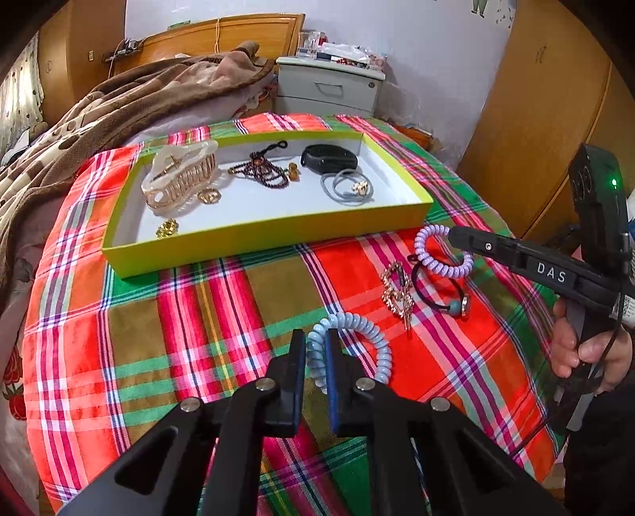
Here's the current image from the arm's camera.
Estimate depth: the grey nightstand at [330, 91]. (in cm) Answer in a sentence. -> Measured from the camera, the grey nightstand at [330, 91] is 72.1 centimetres away.
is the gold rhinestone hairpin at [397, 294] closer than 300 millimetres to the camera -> yes
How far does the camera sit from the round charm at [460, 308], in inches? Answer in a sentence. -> Along the camera's viewing axis, the round charm at [460, 308] is 6.6 inches out.
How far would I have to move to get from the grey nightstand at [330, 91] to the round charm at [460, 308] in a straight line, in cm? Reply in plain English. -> Straight-line distance, the grey nightstand at [330, 91] to the round charm at [460, 308]: 89.3 centimetres.
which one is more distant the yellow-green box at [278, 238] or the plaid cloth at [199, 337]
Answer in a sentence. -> Of the yellow-green box at [278, 238] and the plaid cloth at [199, 337], the one farther from the camera is the yellow-green box.
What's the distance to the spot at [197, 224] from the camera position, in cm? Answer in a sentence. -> The estimated depth of the spot at [197, 224] from the camera is 18.6 centimetres.
